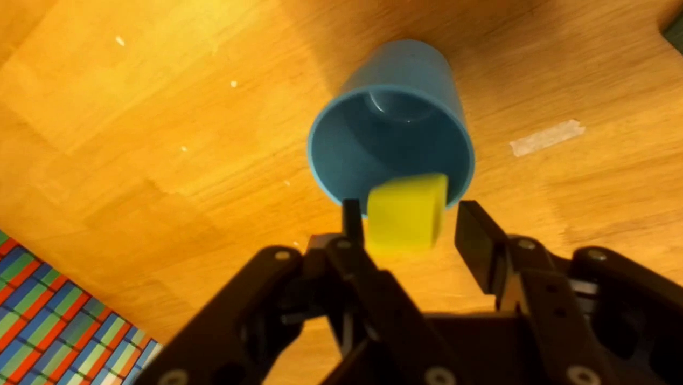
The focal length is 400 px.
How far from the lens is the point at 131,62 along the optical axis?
275 mm

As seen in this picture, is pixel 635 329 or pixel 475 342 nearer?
pixel 475 342

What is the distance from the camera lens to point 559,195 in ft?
0.868

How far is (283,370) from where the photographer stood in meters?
0.542

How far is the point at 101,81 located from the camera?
29.2 centimetres

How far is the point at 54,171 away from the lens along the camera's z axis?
1.221 feet

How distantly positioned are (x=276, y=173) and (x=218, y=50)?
0.326 feet

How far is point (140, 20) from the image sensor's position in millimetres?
253

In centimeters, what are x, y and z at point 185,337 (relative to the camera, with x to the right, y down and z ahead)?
(-3.4, 3.1, 8.5)

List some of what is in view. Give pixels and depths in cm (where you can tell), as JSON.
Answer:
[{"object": "blue plastic-looking cup", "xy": [393, 139], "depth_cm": 22.6}, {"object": "squarish yellow block", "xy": [404, 217]}]

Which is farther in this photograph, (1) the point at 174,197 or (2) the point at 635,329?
(1) the point at 174,197

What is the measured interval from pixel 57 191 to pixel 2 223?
131mm

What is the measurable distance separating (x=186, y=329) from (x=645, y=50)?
24.3 centimetres

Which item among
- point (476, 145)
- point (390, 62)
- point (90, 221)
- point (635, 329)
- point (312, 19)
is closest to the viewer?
point (635, 329)

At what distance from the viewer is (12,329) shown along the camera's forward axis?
502mm

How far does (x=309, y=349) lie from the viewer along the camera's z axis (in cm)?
48.9

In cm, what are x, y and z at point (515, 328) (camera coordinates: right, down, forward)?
(4.0, 3.2, 9.1)

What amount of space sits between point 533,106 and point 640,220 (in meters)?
0.116
